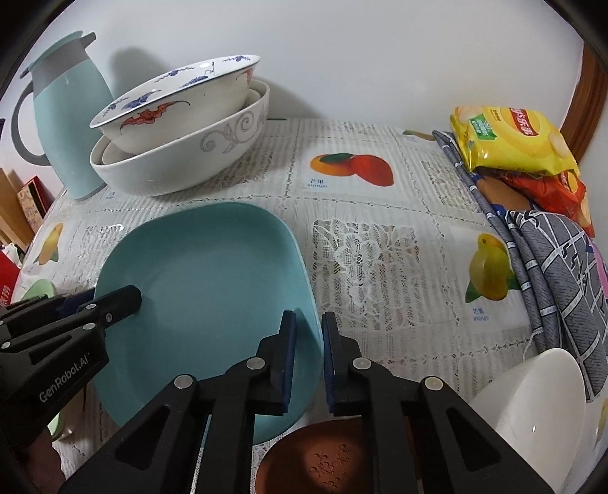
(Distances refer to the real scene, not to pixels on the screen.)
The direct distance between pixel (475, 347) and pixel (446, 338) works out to 2.8 cm.
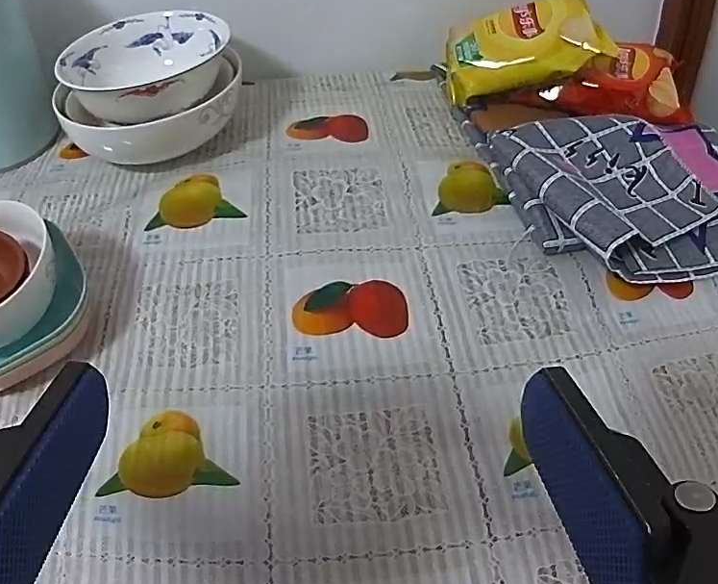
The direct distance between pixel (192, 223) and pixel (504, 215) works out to 26.9 cm.
